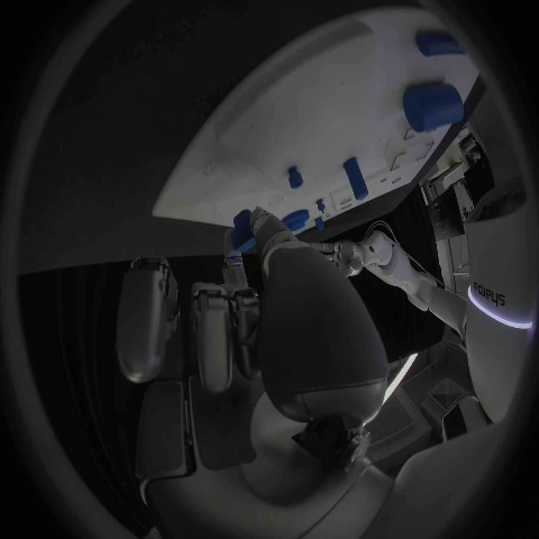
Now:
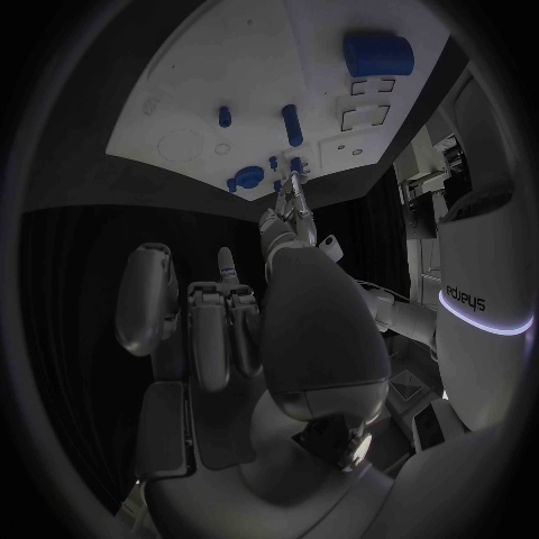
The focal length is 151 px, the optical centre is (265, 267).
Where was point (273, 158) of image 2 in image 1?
[320, 201]
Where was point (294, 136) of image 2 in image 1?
[360, 191]
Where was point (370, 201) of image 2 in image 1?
[395, 209]
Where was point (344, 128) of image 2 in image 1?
[393, 168]
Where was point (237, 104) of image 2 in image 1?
[305, 163]
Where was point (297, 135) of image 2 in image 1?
[362, 190]
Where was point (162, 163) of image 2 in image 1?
[214, 219]
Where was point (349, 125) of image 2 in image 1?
[398, 164]
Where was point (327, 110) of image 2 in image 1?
[377, 153]
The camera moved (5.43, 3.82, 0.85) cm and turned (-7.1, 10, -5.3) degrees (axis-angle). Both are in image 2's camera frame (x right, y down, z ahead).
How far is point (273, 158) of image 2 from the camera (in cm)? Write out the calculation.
Same point in image 1: (320, 201)
Lens distortion: too large to triangulate
Depth by eye ~ 25.0 cm
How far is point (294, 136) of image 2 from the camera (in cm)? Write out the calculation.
Same point in image 1: (360, 191)
Lens distortion: too large to triangulate
Depth by eye ~ 13.5 cm
